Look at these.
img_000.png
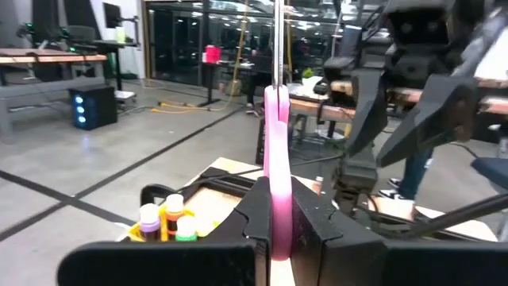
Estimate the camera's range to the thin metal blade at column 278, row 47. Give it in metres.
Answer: Roughly 0.10 m
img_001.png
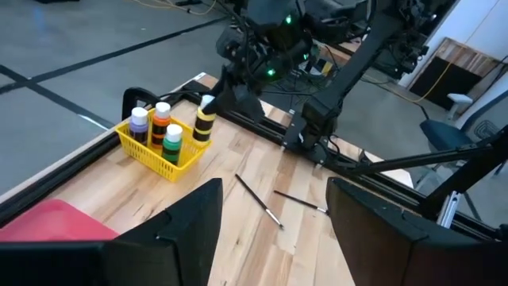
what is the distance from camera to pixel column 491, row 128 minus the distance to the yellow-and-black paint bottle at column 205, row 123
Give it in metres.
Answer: Roughly 1.65 m
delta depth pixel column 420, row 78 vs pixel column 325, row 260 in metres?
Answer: Roughly 3.92 m
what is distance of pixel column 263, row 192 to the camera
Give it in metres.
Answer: Roughly 0.56 m
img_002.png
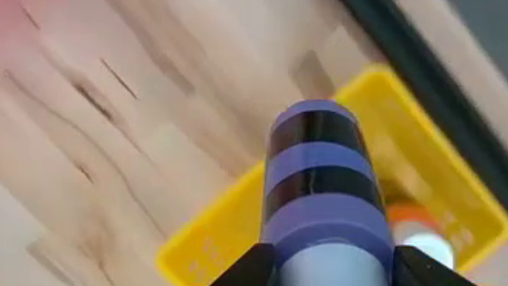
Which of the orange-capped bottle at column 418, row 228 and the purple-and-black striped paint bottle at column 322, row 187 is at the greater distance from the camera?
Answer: The orange-capped bottle
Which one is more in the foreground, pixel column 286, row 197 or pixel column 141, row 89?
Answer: Pixel column 286, row 197
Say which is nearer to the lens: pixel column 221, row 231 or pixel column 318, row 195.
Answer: Pixel column 318, row 195
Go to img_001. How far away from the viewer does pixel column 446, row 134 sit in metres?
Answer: Roughly 2.11 m
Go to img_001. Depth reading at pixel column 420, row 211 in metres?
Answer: Roughly 0.68 m
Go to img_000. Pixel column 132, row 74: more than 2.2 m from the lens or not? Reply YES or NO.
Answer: YES
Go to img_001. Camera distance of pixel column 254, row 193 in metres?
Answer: Roughly 0.55 m
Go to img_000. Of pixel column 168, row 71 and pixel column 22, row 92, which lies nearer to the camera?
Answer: Pixel column 22, row 92
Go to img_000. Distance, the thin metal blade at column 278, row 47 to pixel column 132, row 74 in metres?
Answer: Roughly 6.06 m
